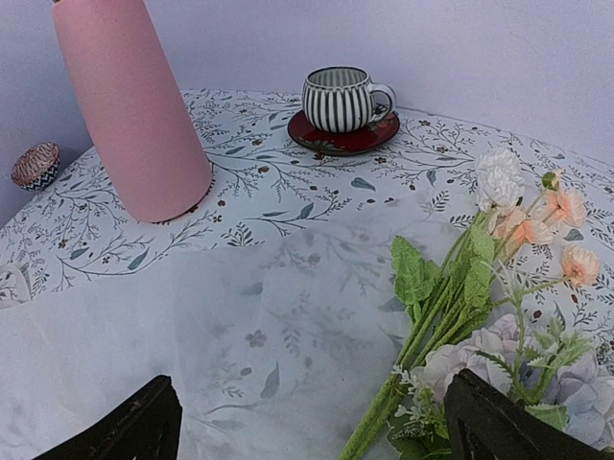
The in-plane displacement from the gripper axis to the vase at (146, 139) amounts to 16 centimeters to the left and 4 centimeters up.
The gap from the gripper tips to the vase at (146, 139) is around 29 centimeters.
